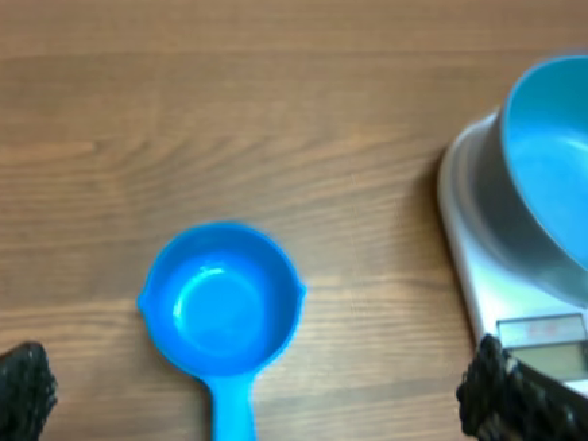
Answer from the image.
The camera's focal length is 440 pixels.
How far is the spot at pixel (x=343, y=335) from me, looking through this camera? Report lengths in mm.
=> Roughly 293 mm from the viewpoint.
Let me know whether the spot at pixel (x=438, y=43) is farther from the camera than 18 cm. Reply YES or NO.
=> YES
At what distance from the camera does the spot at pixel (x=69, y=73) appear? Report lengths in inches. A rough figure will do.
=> Maybe 13 in.
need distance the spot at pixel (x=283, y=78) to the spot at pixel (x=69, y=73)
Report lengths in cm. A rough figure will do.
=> Best guess: 17 cm.
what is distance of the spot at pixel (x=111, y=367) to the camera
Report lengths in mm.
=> Roughly 258 mm.
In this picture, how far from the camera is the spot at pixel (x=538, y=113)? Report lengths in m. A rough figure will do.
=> Close to 0.32 m.
